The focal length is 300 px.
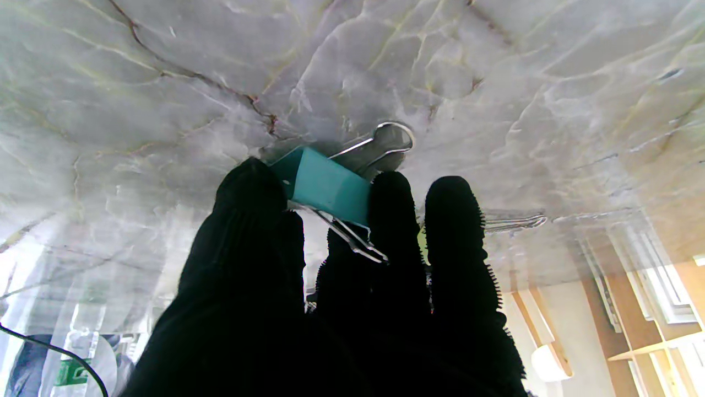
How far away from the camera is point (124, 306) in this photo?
42.9 centimetres

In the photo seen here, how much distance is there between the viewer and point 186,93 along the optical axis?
0.295 ft

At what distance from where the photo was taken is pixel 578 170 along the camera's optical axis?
147 mm

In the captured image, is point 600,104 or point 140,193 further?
point 140,193

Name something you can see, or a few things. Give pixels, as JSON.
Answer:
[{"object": "wire clip handle", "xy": [512, 222]}, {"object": "teal binder clip", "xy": [325, 184]}]

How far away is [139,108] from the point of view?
9.4 centimetres

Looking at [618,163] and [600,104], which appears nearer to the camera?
[600,104]

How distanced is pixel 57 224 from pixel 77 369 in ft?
2.645

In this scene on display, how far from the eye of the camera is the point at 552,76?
9.3 cm

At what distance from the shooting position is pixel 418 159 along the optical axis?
5.09 inches

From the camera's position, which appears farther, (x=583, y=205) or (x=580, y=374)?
(x=580, y=374)

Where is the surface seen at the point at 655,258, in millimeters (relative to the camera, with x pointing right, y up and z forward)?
(372, -66, 353)

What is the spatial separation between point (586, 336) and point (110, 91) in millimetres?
591

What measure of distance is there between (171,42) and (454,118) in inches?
3.52

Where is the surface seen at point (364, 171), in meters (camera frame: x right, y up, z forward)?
(0.009, 0.014, 0.136)

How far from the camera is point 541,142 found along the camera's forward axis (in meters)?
0.124

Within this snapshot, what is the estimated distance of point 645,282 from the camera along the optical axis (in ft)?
1.339
